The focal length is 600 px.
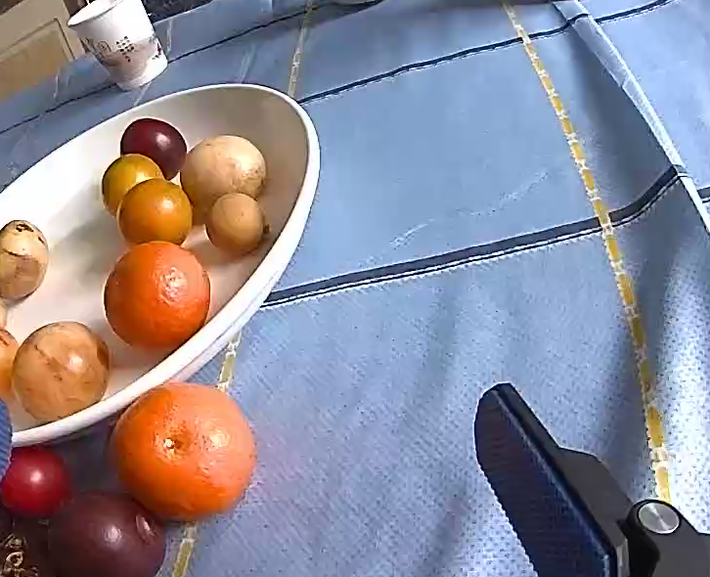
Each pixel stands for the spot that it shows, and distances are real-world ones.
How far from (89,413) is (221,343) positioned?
0.056m

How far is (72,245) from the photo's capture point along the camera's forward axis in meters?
0.334

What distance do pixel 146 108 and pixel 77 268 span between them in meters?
0.125

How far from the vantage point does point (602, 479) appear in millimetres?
87

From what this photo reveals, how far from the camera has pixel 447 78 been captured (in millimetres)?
333

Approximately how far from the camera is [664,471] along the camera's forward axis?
149 millimetres

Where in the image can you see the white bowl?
(291, 137)

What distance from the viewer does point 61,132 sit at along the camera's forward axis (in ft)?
1.635

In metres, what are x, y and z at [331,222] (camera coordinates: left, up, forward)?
(0.011, 0.031, 0.284)

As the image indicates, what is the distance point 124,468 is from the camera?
178 millimetres

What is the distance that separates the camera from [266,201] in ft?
0.950

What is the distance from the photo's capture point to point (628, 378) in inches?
7.02

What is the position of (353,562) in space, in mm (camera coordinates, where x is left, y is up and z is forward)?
(-2, -84, 172)

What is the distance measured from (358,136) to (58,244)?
196mm

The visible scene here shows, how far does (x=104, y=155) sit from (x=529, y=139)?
0.272 meters

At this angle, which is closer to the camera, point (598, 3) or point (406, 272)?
point (406, 272)

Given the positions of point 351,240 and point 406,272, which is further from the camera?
point 351,240

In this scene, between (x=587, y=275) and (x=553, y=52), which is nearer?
(x=587, y=275)
